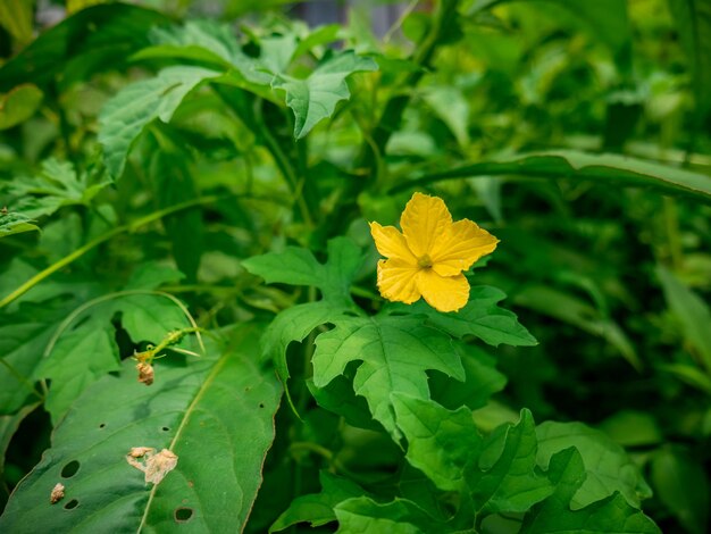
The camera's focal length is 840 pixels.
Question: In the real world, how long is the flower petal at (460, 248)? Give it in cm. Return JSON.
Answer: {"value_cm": 1.9}

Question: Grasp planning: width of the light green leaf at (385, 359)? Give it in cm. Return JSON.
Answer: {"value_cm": 4.0}

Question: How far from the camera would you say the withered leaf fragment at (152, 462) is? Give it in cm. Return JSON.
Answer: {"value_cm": 23.3}

